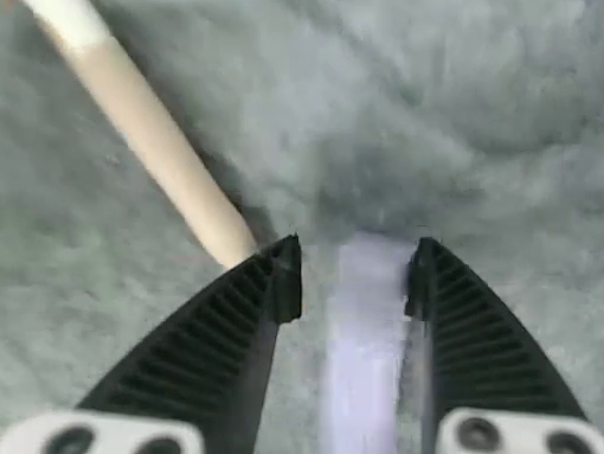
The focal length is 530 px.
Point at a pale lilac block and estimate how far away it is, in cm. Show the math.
Pixel: (366, 346)
Endpoints: (325, 341), (404, 348)
Size in pixels = √((404 - 325)² + (348 - 341)²) = 79 px
Physical size ≈ 2.0 cm
Depth = focal length · physical size / size in pixels = 530 · 2.0 / 79 = 13.4 cm
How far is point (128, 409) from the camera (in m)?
0.080
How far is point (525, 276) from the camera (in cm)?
13.2
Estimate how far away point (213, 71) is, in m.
0.124
